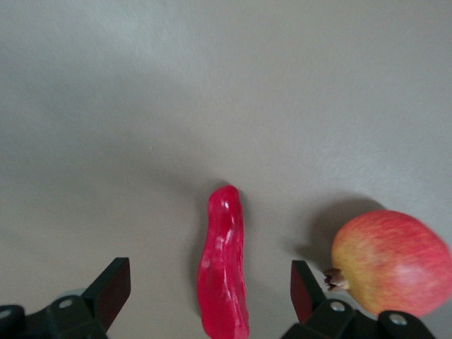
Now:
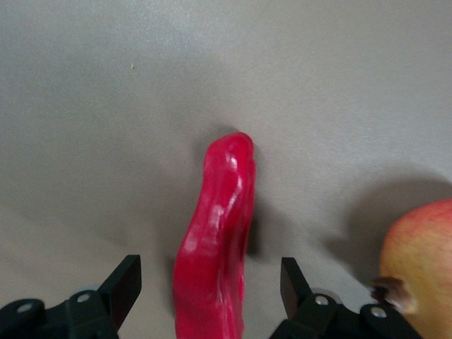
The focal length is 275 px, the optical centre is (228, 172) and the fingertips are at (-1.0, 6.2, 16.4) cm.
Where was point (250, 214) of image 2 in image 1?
[242, 237]
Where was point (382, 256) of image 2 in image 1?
[330, 255]
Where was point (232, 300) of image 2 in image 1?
[237, 296]
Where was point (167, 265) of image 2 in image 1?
[190, 277]
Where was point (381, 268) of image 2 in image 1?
[331, 262]
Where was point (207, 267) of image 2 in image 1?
[218, 277]
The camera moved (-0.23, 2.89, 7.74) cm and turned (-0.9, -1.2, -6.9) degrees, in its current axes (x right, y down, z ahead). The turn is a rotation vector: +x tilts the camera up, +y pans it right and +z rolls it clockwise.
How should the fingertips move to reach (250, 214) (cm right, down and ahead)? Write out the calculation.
Same point in image 1: (242, 237)
Lens distortion: small
Corrected for the turn = (242, 237) rotated by (0.9, 1.2, 6.9) degrees = (240, 234)
Disparity in y = 234 - 214 = 20 px
Pixels from centre = 234 - 172 = 62 px
Depth = (focal length * move down - pixels from centre * move ahead) / disparity = (275 * 2.89 - 62 * 7.74) / 20 = (794.75 - 479.88) / 20 = 314.87 / 20 = 15.7 cm
Right of the camera = (x - centre x) * depth / focal length = (250 - 228) * 15.7 / 275 = 1.3 cm
Down from the camera = (y - centre y) * depth / focal length = (214 - 172) * 15.7 / 275 = 2.4 cm
From the fingertips = (right, down, depth) - fingertips = (1.3, 2.4, 15.7) - (-1.0, 6.2, 16.4) = (2.3, -3.8, -0.7) cm
Is that point where the fingertips would close? no
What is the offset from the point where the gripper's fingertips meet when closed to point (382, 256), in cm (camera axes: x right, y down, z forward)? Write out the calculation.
Same point in image 1: (330, 255)
Lens distortion: small
Corrected for the turn = (330, 255) rotated by (0.9, 1.2, 6.9) degrees = (326, 263)
Disparity in x = 326 - 382 = -56 px
Pixels from centre = 326 - 228 = 98 px
Depth = (focal length * move right - pixels from centre * move ahead) / disparity = (275 * (-0.23) - 98 * 7.74) / (-56) = (-63.25 - 758.52) / (-56) = -821.77 / (-56) = 14.7 cm
Right of the camera = (x - centre x) * depth / focal length = (382 - 228) * 14.7 / 275 = 8.2 cm
Down from the camera = (y - centre y) * depth / focal length = (256 - 172) * 14.7 / 275 = 4.5 cm
From the fingertips = (right, down, depth) - fingertips = (8.2, 4.5, 14.7) - (-1.0, 6.2, 16.4) = (9.2, -1.7, -1.7) cm
Is that point where the fingertips would close? no
